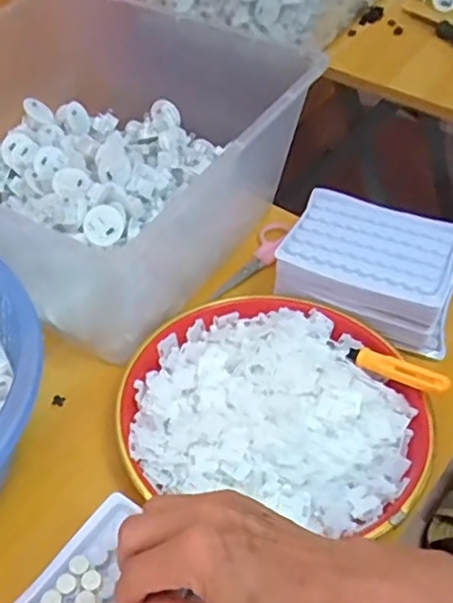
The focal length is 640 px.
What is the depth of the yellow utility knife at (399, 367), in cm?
47.2
